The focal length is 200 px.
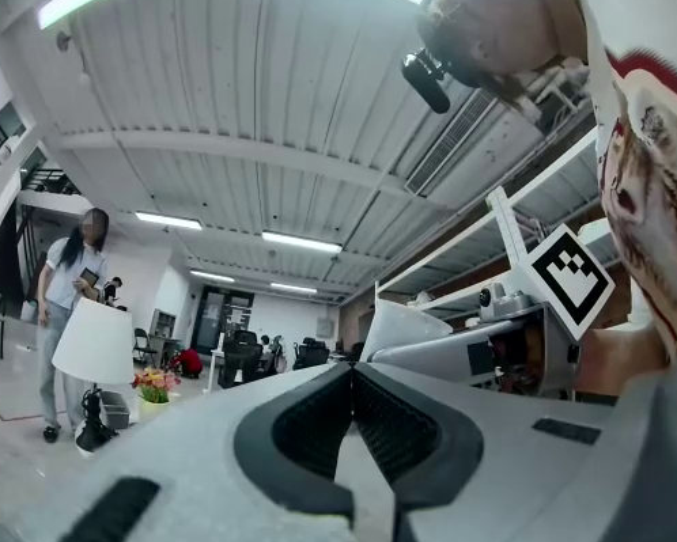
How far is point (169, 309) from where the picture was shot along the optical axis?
4.585 meters

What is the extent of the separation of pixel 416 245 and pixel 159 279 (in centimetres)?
572.2

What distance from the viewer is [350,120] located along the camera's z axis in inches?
66.36

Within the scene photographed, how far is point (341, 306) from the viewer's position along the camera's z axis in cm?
610.9

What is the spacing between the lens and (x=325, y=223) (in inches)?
131.96

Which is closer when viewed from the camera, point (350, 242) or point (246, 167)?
point (246, 167)

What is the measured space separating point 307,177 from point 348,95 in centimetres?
114.2

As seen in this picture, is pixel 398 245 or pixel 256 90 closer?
pixel 256 90

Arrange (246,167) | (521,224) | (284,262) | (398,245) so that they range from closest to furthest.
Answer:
(521,224), (246,167), (398,245), (284,262)

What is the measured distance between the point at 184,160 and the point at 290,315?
4.400m

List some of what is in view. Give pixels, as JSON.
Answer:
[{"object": "person", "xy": [67, 283]}]

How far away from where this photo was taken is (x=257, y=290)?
557.1cm

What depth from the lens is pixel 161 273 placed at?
165.17 inches

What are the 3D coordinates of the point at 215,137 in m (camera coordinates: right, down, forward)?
(-1.352, -1.430, 1.803)

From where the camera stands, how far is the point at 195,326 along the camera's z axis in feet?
17.084

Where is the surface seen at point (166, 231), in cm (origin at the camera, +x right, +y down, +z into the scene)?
(-313.3, -69.0, 309.7)

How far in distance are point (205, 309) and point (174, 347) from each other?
4.580 ft

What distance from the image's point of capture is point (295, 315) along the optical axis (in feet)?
18.381
